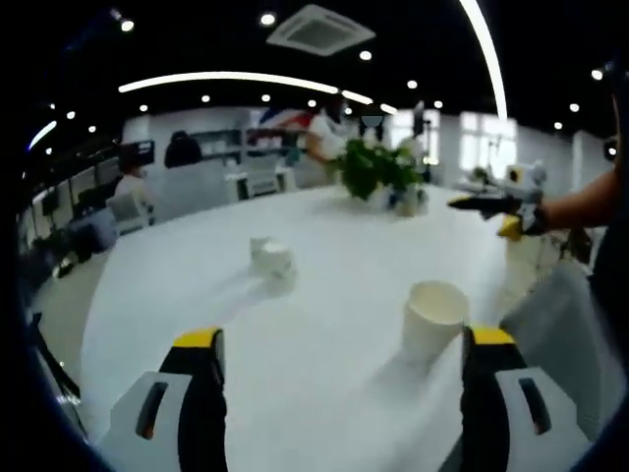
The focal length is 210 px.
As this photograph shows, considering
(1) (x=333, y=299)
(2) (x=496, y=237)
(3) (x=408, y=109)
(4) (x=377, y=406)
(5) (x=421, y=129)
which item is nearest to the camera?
(4) (x=377, y=406)

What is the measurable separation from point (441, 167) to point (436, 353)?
5.741m

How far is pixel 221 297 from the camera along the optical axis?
1.109ft

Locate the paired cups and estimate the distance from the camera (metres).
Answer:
(271,261), 0.336 metres

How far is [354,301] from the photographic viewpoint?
34.7 cm

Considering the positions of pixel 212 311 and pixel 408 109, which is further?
pixel 408 109

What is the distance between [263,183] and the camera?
279.6 cm

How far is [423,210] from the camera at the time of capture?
844mm

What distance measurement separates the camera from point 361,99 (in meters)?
4.305

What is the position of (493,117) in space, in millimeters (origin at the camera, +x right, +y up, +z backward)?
(3947, 3096, -3397)

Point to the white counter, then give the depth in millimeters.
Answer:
(324, 256), 498 millimeters

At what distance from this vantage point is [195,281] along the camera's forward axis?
1.225 ft

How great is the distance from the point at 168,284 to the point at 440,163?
5.855m

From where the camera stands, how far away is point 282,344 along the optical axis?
256mm

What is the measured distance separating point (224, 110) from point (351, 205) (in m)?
4.998

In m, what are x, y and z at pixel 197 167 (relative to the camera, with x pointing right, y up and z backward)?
(-0.732, 0.391, -0.881)

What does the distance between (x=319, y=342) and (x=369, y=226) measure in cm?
49.6

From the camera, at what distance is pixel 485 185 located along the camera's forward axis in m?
2.366

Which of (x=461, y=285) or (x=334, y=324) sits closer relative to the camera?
(x=334, y=324)
